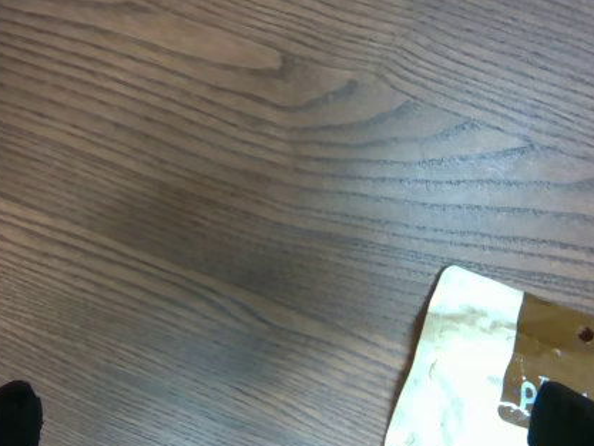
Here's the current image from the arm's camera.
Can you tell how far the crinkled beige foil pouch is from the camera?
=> 24.5cm
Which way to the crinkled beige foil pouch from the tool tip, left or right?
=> right
